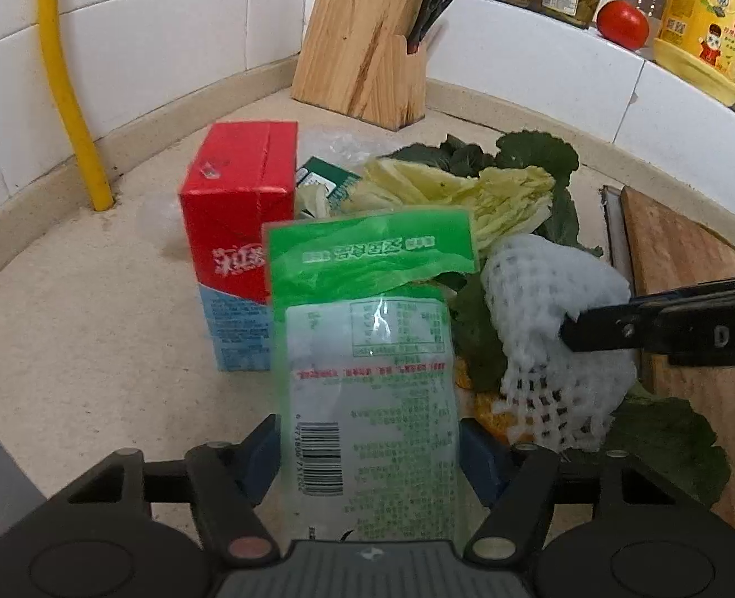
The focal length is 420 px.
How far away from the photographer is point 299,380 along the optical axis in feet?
0.451

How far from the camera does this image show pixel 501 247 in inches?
6.99

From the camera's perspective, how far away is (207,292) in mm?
163

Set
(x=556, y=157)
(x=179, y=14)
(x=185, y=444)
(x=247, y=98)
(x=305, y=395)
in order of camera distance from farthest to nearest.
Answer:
(x=247, y=98) > (x=179, y=14) > (x=556, y=157) > (x=185, y=444) > (x=305, y=395)

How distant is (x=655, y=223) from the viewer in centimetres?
34.4

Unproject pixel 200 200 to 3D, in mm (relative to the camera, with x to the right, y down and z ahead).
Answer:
(-57, -35, 133)

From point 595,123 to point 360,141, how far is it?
0.335 m

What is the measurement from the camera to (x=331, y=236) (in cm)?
14.2

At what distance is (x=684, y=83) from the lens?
0.345 meters

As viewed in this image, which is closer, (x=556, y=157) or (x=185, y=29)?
(x=556, y=157)

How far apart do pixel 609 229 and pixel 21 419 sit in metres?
0.489

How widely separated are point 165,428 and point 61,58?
0.287 meters

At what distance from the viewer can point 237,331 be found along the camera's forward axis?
18.2 centimetres

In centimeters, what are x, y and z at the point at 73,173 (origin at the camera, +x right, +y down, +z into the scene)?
(-25.1, -11.2, 27.8)

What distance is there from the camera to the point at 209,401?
194mm

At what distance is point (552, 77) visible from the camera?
1.419 feet

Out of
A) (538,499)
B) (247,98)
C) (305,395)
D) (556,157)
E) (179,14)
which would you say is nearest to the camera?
(538,499)

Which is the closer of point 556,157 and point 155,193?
point 556,157

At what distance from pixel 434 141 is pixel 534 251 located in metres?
0.311

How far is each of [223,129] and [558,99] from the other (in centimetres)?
45.3

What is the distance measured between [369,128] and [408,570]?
456 mm

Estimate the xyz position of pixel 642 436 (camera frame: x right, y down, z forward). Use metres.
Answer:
(0.137, 0.066, 0.165)
